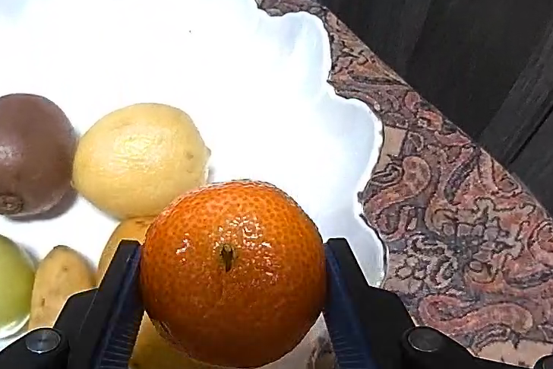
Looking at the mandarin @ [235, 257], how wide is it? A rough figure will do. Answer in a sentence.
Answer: The span of the mandarin @ [235, 257] from edge to edge is 0.04 meters.
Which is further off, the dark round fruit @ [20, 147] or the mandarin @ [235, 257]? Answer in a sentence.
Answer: Of the pair the dark round fruit @ [20, 147] and the mandarin @ [235, 257], the one farther out is the dark round fruit.
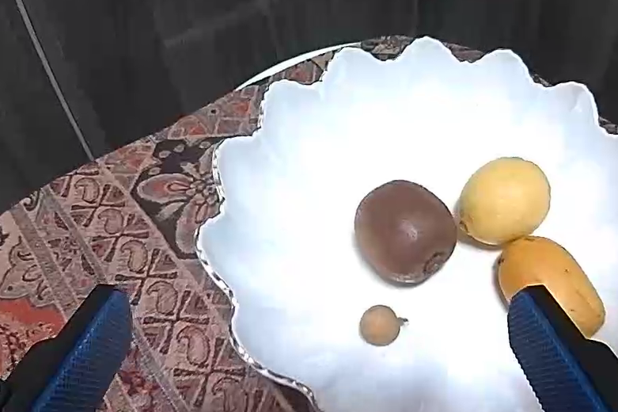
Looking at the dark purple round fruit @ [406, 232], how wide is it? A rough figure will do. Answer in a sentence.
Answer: The span of the dark purple round fruit @ [406, 232] from edge to edge is 0.06 meters.
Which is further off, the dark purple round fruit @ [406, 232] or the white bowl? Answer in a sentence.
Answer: Of the pair the dark purple round fruit @ [406, 232] and the white bowl, the one farther out is the white bowl.
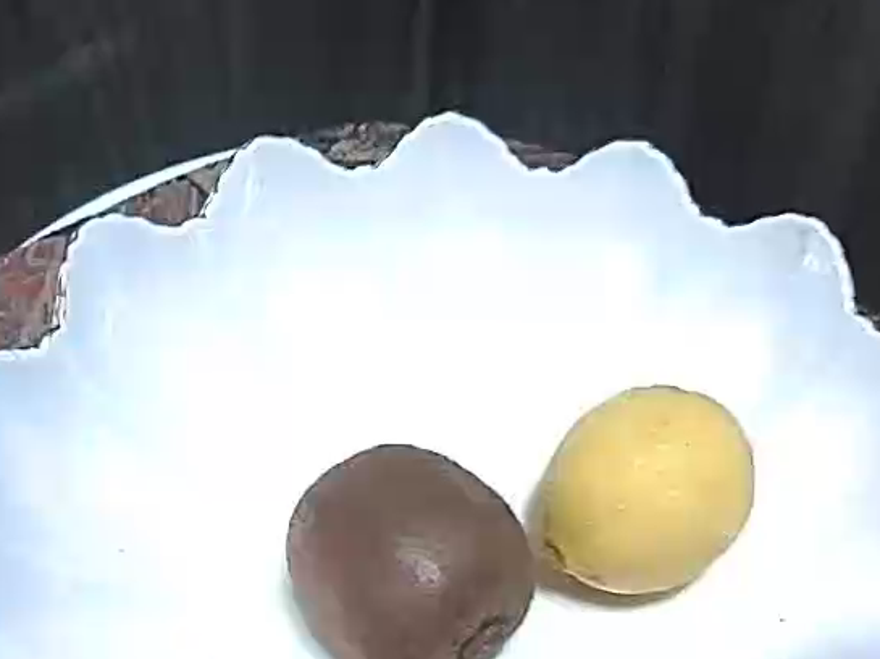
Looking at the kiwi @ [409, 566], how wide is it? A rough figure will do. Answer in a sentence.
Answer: The span of the kiwi @ [409, 566] from edge to edge is 0.06 meters.
